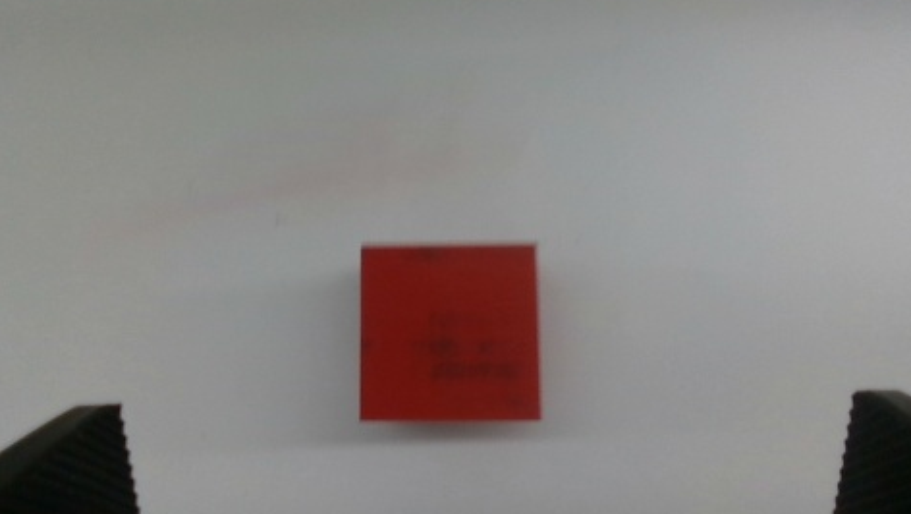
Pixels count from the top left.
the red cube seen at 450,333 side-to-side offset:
Left by 1.0 cm
